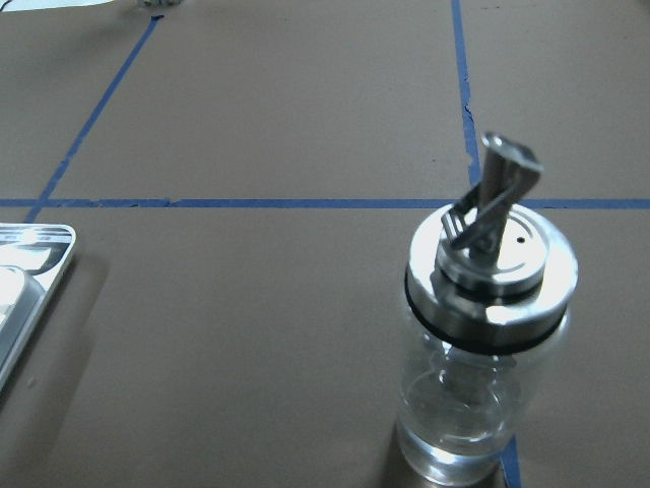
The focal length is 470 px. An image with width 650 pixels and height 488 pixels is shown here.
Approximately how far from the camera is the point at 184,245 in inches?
15.17

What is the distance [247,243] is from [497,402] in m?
0.248

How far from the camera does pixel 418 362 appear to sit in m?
0.176

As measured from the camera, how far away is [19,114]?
53.7cm

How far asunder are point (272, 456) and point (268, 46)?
1.540ft

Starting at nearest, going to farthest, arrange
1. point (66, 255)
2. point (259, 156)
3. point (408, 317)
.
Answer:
point (408, 317), point (66, 255), point (259, 156)

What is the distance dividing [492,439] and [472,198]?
123 millimetres

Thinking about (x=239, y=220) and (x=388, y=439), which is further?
(x=239, y=220)

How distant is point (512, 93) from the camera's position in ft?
1.521

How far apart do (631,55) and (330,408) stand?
472 millimetres

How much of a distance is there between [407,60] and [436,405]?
428 mm

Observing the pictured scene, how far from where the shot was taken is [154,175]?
444mm

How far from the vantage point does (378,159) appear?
42.5 cm

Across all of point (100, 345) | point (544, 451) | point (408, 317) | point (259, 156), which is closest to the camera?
point (408, 317)

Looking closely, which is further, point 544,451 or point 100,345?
point 100,345

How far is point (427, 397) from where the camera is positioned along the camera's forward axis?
0.188 metres

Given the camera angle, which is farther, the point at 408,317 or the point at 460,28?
the point at 460,28

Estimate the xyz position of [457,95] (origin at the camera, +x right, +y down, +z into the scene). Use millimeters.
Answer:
(132, -148, 472)

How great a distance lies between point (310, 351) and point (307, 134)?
0.229 metres

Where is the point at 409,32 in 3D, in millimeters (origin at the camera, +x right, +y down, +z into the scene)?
(99, -250, 557)

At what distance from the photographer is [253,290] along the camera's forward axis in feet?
1.150

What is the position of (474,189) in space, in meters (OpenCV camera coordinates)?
(0.042, -0.015, 0.134)

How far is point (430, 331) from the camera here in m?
0.153
